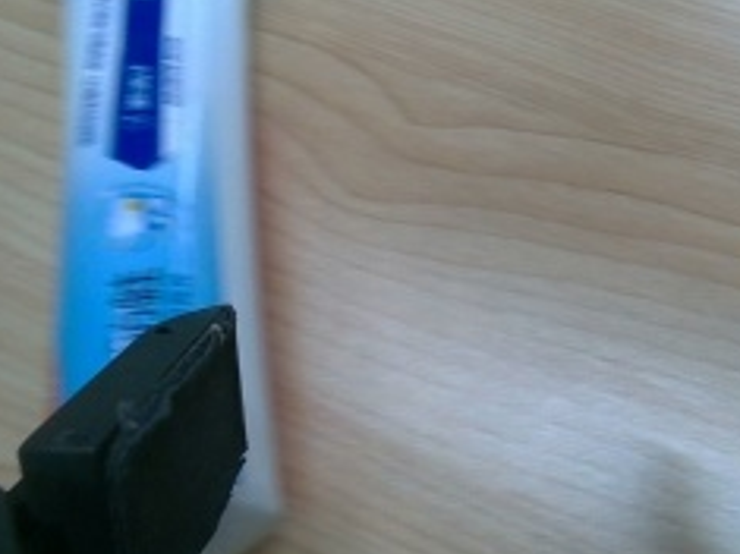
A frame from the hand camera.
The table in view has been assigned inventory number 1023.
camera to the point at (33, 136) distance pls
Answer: Approximately 7.7 in
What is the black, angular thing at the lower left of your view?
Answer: It looks like part of my own gripper.
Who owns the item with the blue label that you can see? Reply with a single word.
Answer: Unknown
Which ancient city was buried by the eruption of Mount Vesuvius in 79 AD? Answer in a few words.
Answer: Pompeii, in Roman Italy
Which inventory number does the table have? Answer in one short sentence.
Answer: The table's inventory number is 1023.
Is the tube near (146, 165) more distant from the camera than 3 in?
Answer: Yes
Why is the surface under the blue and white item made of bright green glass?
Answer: It isn't; it's light wood-grain.
